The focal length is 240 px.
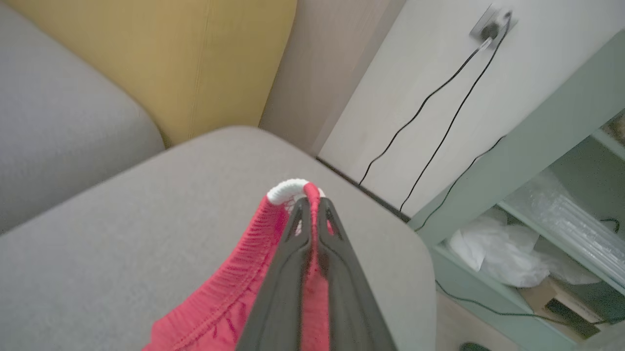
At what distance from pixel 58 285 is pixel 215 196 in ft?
0.534

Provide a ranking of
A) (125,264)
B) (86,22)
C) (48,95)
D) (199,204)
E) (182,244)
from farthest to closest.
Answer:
(86,22)
(48,95)
(199,204)
(182,244)
(125,264)

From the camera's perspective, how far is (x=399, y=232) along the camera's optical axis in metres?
0.438

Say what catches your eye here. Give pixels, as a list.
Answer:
- white cord [289, 188]

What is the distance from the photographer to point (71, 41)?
0.432m

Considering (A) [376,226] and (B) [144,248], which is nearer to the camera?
(B) [144,248]

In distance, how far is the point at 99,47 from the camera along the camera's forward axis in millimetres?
418

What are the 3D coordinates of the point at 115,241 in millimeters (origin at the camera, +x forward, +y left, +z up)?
(227, 193, -54)

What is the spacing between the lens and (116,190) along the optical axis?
26.1 centimetres

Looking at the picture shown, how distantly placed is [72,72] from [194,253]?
1.349ft

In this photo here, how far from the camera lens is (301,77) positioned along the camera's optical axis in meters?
0.652

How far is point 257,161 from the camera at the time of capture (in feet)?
1.254

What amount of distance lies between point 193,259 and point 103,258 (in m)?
0.077

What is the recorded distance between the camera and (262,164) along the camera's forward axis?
384 mm

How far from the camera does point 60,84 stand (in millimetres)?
358

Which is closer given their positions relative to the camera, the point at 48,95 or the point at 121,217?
the point at 121,217

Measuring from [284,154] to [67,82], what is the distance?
1.226 ft

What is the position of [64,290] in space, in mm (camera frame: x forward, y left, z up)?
(186, 207, -87)
